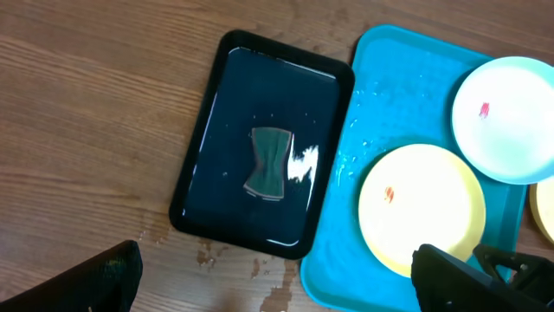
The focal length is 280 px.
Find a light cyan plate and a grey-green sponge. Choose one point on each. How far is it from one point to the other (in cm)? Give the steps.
Light cyan plate: at (506, 117), depth ≈ 42.8 cm
Grey-green sponge: at (268, 163), depth ≈ 39.2 cm
Gap in the image plane ≈ 37.1 cm
Depth gap = 42.8 − 39.2 = 3.6 cm
Total distance = √(gap in the image plane² + depth gap²) = √(37.1² + 3.6²) = 37.3 cm
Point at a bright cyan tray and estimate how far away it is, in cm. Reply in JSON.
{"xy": [393, 103], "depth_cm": 41.8}
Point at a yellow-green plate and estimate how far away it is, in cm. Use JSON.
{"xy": [421, 206], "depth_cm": 40.9}
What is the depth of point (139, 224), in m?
0.375
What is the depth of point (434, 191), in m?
0.412
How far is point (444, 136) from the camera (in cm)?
42.2
